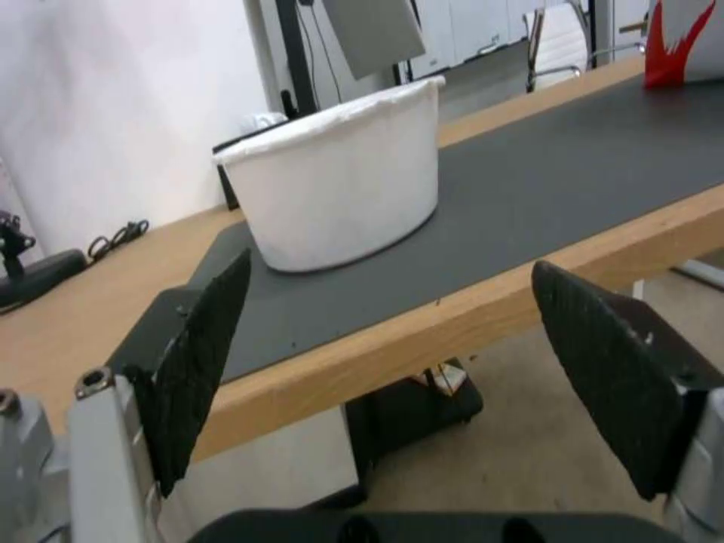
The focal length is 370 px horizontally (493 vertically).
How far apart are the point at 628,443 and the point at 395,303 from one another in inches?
6.55

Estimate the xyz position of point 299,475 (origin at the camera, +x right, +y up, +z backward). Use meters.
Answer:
(-0.185, -0.453, -1.074)

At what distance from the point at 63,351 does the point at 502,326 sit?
15.69 inches

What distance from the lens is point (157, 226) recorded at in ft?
2.68

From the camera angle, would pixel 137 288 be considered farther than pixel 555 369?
No

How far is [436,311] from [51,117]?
890 mm

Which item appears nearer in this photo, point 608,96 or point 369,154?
point 369,154

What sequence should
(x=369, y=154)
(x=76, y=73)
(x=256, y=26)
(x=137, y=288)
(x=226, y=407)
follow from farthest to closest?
(x=256, y=26) > (x=76, y=73) > (x=137, y=288) > (x=369, y=154) > (x=226, y=407)

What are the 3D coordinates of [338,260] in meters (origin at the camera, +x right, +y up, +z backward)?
(-0.020, 0.007, -0.307)

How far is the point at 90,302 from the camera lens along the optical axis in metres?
0.47

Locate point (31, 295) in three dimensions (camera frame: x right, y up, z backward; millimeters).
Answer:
(-534, -30, -583)

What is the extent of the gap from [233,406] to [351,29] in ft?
6.49

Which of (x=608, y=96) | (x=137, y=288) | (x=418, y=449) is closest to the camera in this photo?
(x=137, y=288)

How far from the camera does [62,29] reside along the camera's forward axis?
70.9cm

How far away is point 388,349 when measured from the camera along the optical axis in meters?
0.22

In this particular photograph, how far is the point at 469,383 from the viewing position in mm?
1273

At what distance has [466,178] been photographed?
0.42 metres

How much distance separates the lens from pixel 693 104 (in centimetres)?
41.1

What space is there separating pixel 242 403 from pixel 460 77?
3.27m

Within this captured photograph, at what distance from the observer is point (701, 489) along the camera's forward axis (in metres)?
0.07

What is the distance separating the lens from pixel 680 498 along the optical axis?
73 mm

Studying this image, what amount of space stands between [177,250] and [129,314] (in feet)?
0.62

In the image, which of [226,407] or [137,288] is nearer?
[226,407]
